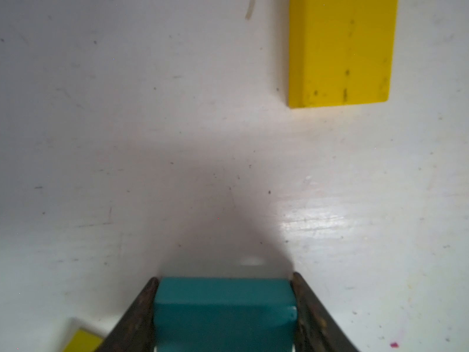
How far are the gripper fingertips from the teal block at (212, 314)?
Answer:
Distance is 0.7 inches.
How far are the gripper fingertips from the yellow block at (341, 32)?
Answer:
Distance is 4.0 inches.
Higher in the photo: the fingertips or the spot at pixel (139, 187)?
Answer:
The spot at pixel (139, 187) is higher in the photo.
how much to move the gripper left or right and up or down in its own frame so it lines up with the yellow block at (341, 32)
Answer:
Go 1.4 inches to the right and 3.8 inches up.
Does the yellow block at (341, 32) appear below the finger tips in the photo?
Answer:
No.
